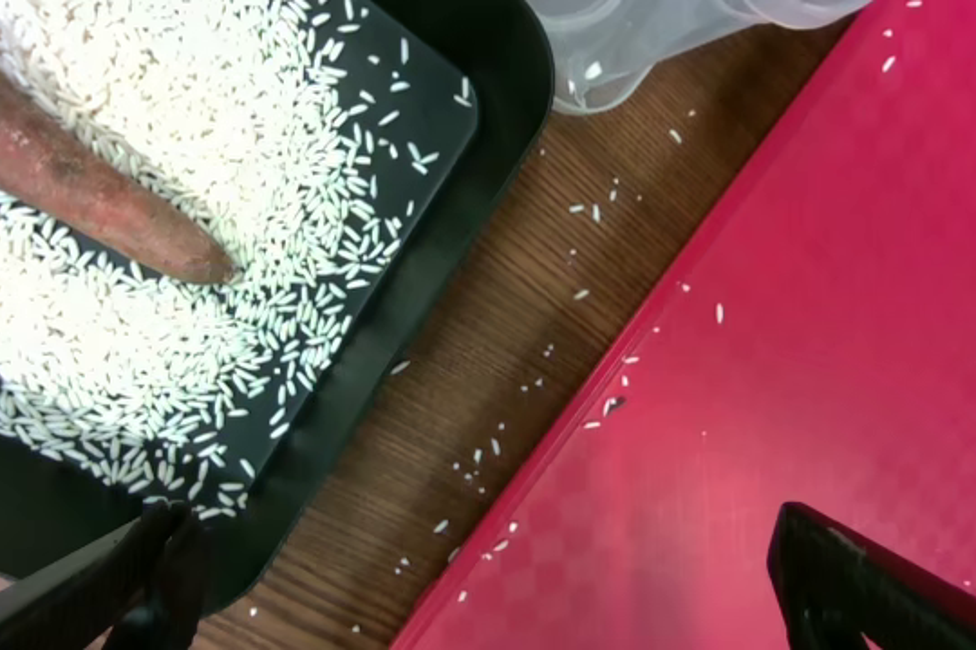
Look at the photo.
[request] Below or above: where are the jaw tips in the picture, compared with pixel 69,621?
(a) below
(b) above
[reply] b
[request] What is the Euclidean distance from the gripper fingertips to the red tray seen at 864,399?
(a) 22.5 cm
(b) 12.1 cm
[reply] a
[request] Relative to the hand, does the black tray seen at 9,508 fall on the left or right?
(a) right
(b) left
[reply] b
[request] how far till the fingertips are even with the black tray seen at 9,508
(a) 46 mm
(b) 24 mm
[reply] a
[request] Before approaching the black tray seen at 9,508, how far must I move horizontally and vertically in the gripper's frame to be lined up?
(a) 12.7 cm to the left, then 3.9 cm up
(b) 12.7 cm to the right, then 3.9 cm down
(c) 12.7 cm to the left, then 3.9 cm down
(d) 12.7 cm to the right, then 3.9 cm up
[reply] c
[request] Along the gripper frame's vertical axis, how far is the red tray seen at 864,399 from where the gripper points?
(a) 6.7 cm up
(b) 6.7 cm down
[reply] b
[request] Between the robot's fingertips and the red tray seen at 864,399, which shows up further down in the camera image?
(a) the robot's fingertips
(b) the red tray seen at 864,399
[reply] a
